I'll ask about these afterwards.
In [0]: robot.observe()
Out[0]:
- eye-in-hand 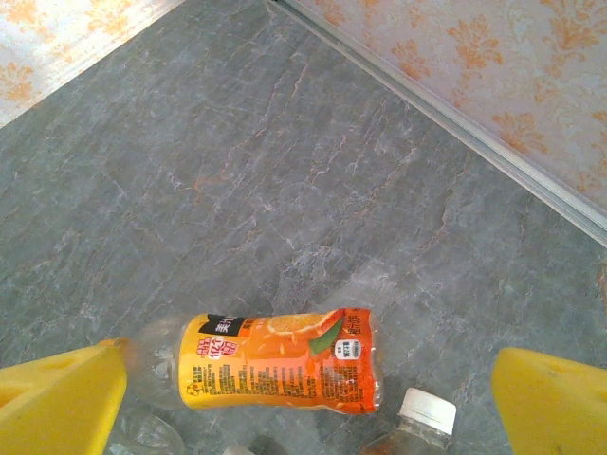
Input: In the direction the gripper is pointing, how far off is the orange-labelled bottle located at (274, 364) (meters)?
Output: 0.095 metres
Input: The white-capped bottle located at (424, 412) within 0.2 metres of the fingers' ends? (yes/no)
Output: Yes
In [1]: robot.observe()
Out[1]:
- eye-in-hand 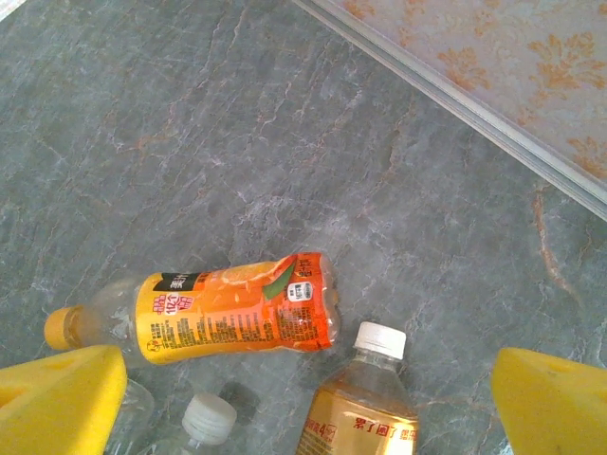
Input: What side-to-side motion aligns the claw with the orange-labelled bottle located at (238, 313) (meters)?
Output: Left by 0.043 metres
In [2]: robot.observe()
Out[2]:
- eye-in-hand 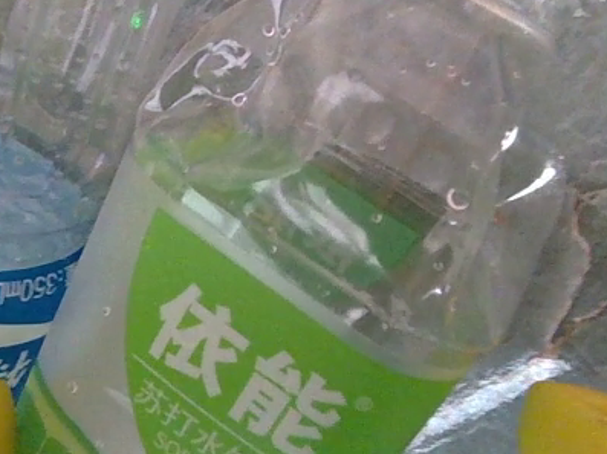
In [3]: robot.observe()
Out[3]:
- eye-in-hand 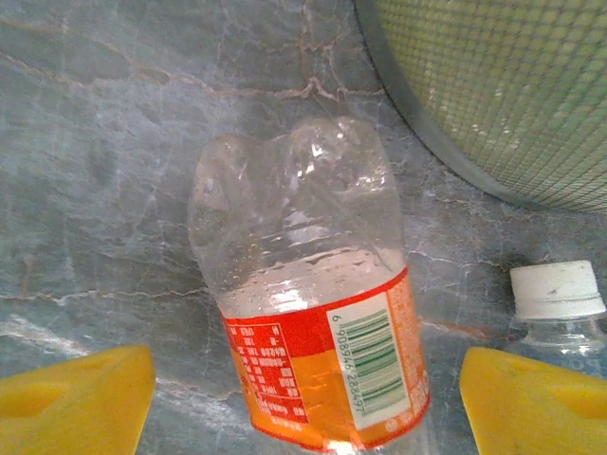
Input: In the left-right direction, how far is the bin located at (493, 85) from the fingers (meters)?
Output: Right by 0.053 metres
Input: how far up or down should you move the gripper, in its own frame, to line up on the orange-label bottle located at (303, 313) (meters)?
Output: Up by 0.013 metres
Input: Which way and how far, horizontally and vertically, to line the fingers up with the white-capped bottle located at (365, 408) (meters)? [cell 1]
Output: Right by 0.031 metres, down by 0.103 metres
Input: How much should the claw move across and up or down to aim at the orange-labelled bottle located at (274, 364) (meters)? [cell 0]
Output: Left by 0.020 metres, down by 0.101 metres
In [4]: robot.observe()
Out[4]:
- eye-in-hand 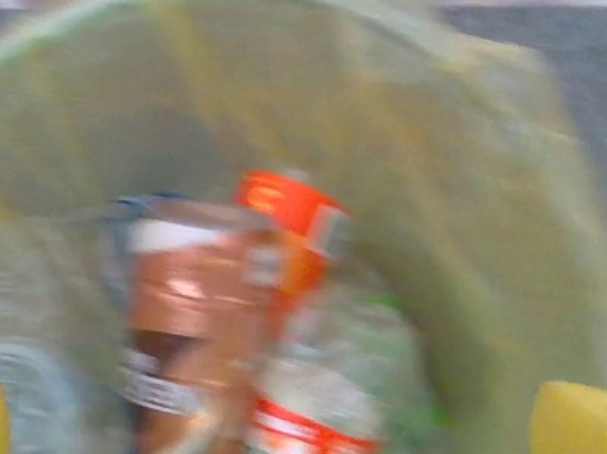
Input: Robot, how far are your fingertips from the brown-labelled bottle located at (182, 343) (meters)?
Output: 0.136 metres
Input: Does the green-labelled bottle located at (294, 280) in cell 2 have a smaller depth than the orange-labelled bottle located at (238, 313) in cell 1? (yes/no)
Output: Yes
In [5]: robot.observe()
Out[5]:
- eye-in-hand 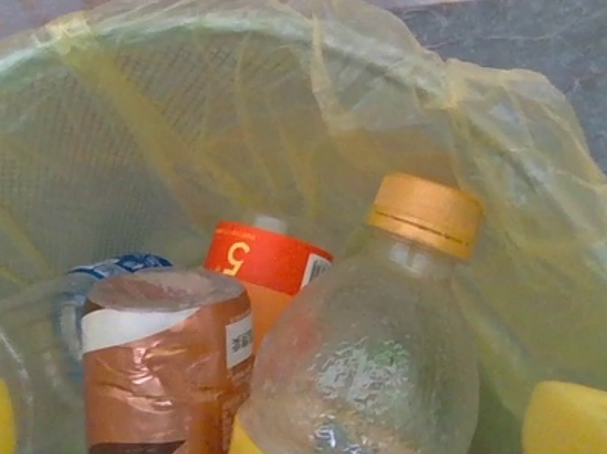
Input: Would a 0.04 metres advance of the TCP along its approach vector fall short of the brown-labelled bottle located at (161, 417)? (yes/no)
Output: Yes
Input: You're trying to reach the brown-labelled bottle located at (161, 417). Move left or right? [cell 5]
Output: Left
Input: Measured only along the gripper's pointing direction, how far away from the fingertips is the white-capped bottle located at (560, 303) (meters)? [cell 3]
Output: 0.046 metres
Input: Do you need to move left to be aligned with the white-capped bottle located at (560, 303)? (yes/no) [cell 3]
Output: No
